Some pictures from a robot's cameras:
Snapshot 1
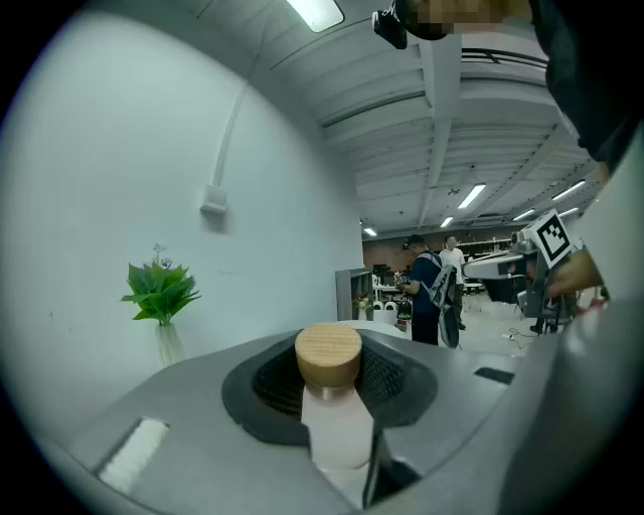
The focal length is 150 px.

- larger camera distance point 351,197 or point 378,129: Point 351,197.
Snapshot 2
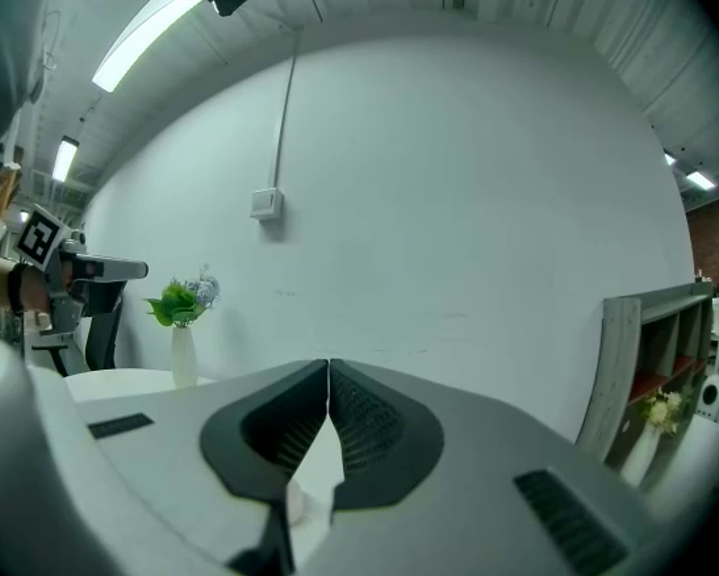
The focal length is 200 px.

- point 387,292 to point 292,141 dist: 2 feet.
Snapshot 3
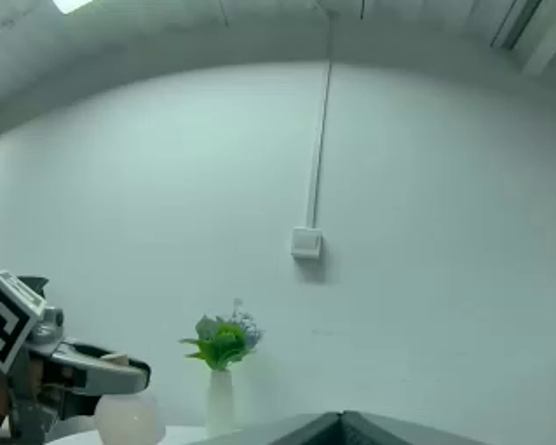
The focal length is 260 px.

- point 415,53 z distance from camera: 4 feet.
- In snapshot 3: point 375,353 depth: 2 feet.
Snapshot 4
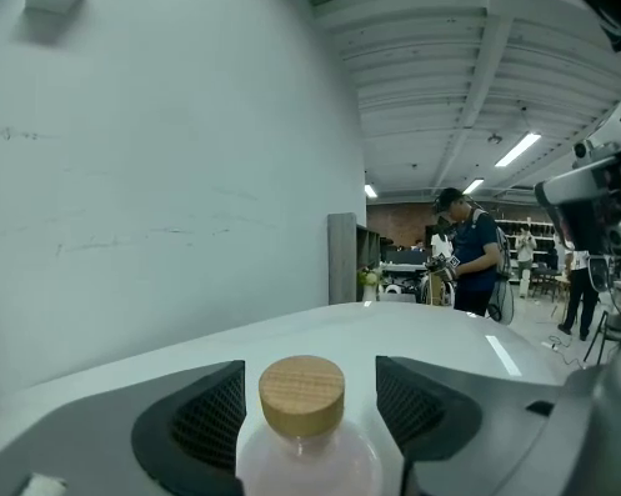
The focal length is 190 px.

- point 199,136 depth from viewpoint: 1 foot.
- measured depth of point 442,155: 10 feet.
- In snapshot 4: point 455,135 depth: 7 feet.
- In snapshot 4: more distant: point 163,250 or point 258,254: Point 258,254.
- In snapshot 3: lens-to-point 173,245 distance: 3 feet.
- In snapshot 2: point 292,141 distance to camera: 2 feet.
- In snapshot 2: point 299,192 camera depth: 2 feet.
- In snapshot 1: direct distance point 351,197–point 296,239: 5 feet.
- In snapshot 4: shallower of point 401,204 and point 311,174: Point 311,174.
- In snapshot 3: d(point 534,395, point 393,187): 3 feet.
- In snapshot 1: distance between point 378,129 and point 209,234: 7 feet.
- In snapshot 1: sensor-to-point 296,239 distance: 3 feet.
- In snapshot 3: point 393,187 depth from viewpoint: 3 feet.
